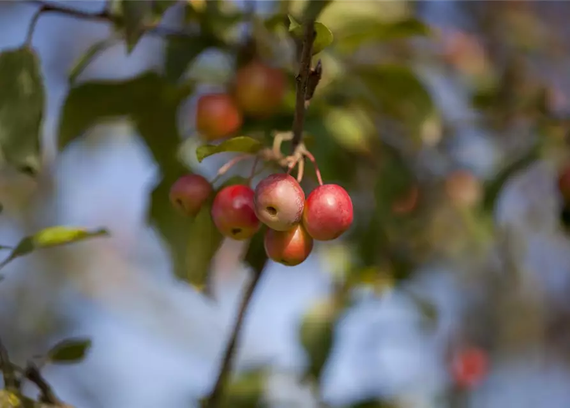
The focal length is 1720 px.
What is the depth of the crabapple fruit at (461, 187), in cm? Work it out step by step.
Edge pixels: (463, 170), (463, 208)
Real span ≈ 2.2 cm
Apparent span = 208 - 170 = 38 px
Depth = focal length · real span / apparent span = 1720 · 2.2 / 38 = 99.6 cm
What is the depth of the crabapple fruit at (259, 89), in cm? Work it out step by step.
Edge pixels: (259, 61), (259, 116)
Real span ≈ 2.0 cm
Apparent span = 116 - 61 = 55 px
Depth = focal length · real span / apparent span = 1720 · 2.0 / 55 = 62.5 cm
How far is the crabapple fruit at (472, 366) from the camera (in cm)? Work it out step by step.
Edge pixels: (469, 346), (469, 386)
Real span ≈ 4.8 cm
Apparent span = 386 - 346 = 40 px
Depth = focal length · real span / apparent span = 1720 · 4.8 / 40 = 206.4 cm
